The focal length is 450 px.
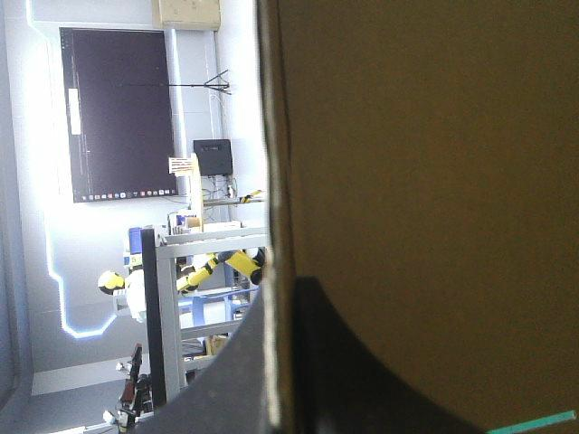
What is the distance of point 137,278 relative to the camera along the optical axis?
292.2cm

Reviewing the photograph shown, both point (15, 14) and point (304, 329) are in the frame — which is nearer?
point (304, 329)

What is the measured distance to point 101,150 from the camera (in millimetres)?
6862

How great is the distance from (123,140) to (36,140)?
118.8 centimetres

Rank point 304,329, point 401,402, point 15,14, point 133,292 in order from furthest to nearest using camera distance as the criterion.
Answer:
point 15,14 → point 133,292 → point 304,329 → point 401,402

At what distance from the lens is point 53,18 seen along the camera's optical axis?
673.6 centimetres

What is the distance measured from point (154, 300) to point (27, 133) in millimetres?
5768

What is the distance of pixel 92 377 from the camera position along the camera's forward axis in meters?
6.792

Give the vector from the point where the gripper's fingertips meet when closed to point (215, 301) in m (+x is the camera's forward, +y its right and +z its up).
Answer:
(6.882, -1.101, -1.639)

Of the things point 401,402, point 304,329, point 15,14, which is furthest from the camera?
point 15,14

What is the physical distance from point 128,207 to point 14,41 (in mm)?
2889

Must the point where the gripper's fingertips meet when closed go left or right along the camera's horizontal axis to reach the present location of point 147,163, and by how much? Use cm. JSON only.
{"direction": "left", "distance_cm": 218.8}

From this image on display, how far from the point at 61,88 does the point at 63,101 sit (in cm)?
20.7

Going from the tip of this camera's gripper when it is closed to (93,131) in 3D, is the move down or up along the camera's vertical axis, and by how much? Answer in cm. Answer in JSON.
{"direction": "up", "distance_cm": 99.5}

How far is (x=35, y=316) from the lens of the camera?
660.9 cm

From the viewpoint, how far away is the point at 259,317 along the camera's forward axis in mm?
94

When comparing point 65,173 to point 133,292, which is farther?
point 65,173

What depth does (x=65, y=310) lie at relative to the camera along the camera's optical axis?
6.736 m

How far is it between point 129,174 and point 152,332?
5.408 meters

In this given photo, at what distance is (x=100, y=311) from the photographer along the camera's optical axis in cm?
686.5

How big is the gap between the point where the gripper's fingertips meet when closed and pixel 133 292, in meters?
3.031

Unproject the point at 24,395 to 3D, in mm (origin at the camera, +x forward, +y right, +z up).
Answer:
(6387, -3693, -2845)

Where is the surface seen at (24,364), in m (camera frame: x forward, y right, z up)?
(6.474, -3.740, -2.439)

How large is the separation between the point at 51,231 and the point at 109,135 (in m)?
1.654

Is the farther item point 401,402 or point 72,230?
point 72,230

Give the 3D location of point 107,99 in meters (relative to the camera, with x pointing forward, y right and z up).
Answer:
(6.918, -2.746, 1.476)

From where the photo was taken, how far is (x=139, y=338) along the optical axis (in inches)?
276.35
